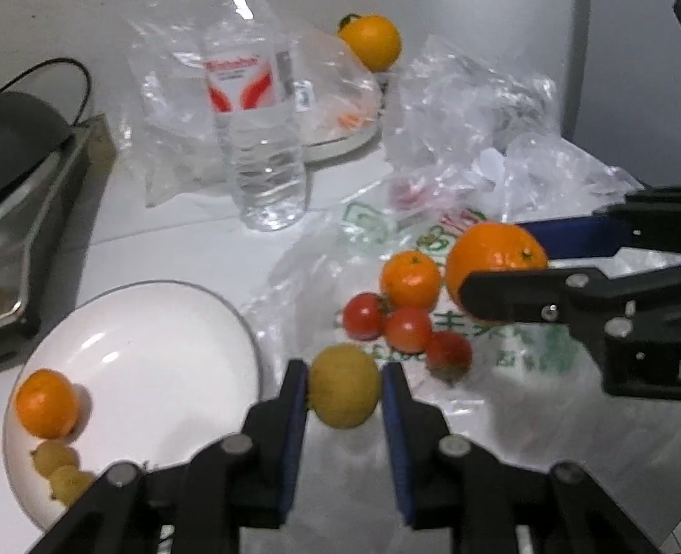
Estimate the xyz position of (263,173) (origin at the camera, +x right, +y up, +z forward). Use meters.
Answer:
(-0.060, 0.081, 0.290)

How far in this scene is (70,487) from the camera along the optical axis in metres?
0.135

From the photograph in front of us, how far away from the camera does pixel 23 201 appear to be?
0.265 meters

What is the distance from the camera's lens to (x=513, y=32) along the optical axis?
0.617m

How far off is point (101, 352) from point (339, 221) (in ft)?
0.637

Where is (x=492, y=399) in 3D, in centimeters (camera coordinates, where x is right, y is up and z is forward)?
(8.5, -6.8, 19.5)

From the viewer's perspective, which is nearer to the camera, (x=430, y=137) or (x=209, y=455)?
(x=209, y=455)

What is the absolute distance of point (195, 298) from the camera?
23.0 centimetres

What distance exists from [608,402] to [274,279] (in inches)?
8.21

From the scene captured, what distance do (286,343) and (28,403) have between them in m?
0.157

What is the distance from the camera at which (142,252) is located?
0.323 m

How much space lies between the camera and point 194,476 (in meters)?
0.064

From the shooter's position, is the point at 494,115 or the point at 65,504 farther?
the point at 494,115

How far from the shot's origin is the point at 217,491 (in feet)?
0.201

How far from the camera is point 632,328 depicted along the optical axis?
0.223 feet

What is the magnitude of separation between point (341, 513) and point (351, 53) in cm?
41.1

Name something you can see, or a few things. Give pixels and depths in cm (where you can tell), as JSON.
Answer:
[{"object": "water bottle", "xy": [253, 106]}, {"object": "orange", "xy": [369, 40], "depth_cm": 46.6}, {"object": "small yellow-brown round fruit", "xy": [344, 386], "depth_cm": 11.0}, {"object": "stove", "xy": [45, 233]}, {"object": "white plate", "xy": [156, 337], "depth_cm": 23.3}]

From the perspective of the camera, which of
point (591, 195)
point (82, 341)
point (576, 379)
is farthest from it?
point (591, 195)
